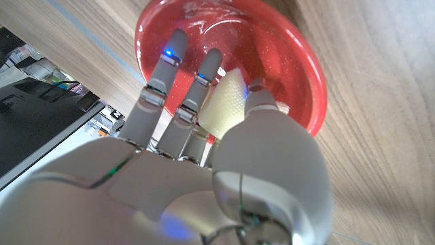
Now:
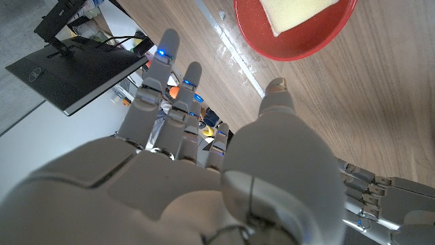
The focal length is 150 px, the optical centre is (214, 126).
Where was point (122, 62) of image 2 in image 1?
[71, 113]
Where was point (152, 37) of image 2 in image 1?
[94, 91]
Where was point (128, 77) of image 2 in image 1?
[99, 113]
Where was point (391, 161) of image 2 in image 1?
[390, 236]
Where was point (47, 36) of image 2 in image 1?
out of view
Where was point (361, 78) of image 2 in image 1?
[344, 165]
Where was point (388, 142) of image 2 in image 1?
[385, 222]
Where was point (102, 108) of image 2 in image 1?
[76, 142]
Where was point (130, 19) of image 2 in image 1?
hidden
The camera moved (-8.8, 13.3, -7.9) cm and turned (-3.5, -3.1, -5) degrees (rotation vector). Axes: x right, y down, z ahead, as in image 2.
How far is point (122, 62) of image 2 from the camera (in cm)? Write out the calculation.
Same point in image 1: (71, 113)
Lens distortion: small, but non-square pixels can throw off triangulation
Depth ≈ 64.9 cm
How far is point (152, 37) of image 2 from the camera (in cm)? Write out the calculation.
Same point in image 1: (94, 91)
Lens distortion: small, but non-square pixels can throw off triangulation
Depth ≈ 49.5 cm
